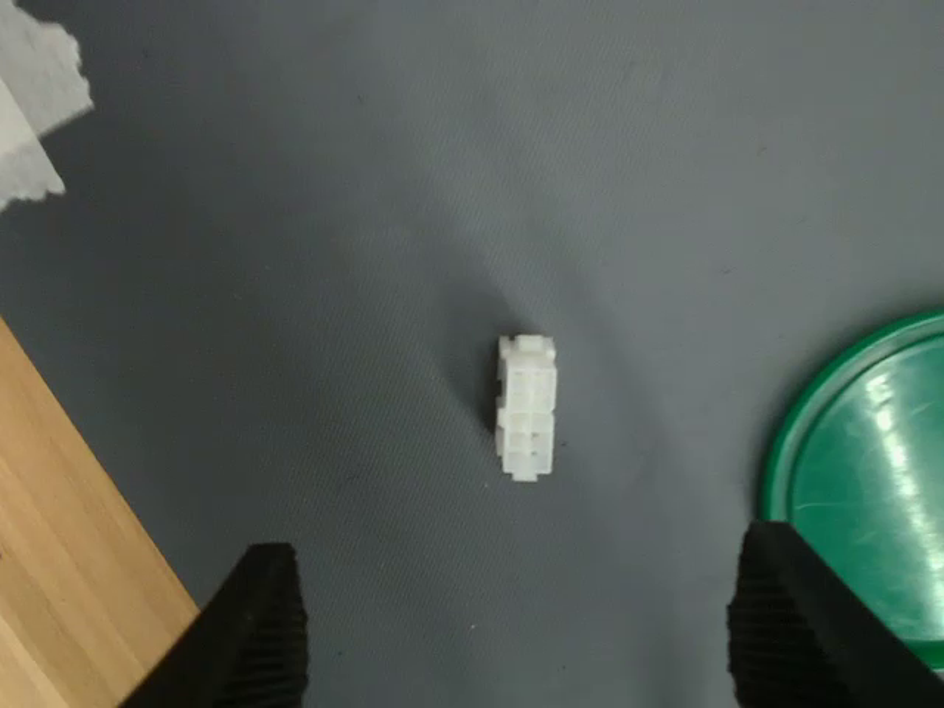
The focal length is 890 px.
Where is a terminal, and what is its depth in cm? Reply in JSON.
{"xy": [530, 409], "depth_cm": 17.5}
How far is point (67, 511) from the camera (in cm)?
20.5
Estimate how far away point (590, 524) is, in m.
0.20
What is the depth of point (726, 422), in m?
0.20
